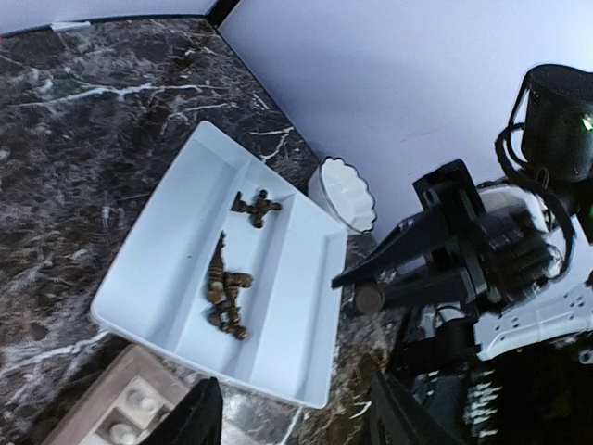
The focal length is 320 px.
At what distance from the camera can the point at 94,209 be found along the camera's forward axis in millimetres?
273

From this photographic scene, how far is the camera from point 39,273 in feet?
0.70

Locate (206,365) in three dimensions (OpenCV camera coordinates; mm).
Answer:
(-81, 140, 285)

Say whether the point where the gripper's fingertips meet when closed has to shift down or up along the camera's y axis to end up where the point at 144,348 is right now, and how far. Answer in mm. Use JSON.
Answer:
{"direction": "down", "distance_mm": 50}

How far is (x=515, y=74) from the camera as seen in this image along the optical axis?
400 millimetres

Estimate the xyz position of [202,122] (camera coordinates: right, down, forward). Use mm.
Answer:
(-106, -124, 370)

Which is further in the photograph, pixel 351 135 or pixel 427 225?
pixel 351 135

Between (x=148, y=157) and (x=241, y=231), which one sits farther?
(x=241, y=231)

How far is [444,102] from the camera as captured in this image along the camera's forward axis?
0.49 metres

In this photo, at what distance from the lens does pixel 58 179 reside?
10.01 inches

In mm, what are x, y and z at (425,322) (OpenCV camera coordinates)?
(265, 190, 556)

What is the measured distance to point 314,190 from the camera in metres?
0.49

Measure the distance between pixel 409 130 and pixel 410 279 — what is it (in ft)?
1.46

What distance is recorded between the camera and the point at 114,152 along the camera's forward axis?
0.31 metres

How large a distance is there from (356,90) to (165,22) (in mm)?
371

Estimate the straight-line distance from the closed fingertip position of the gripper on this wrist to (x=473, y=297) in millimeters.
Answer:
130

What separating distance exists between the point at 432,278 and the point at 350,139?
48.1 centimetres

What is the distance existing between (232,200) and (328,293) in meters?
0.18

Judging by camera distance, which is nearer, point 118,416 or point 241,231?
point 118,416

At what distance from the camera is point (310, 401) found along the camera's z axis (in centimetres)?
32.9

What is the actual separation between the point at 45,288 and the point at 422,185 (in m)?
0.30

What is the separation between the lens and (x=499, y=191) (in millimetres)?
176

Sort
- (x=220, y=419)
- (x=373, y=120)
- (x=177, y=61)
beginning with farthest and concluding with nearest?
(x=373, y=120)
(x=177, y=61)
(x=220, y=419)

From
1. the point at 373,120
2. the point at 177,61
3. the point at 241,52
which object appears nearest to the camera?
the point at 177,61

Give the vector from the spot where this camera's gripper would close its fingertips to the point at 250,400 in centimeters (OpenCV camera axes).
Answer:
(-4.3, 13.4, 20.8)

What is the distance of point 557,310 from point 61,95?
27.19 inches

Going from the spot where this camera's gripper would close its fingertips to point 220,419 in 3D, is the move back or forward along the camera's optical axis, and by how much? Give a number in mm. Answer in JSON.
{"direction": "back", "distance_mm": 17}
